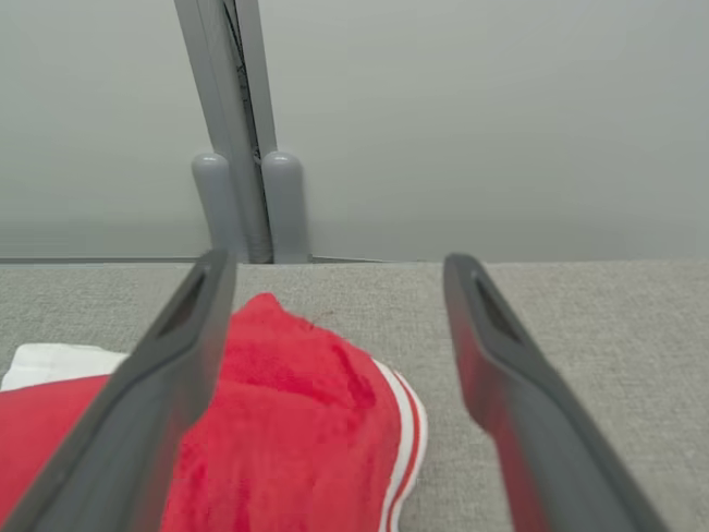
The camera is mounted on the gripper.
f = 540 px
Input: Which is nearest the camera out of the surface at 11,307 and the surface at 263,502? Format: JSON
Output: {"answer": "surface at 263,502"}
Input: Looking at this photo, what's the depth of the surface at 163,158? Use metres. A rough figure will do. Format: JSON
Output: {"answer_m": 0.53}
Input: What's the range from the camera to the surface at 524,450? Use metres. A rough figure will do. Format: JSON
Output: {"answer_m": 0.07}
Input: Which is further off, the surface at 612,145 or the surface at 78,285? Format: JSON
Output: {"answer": "surface at 612,145"}
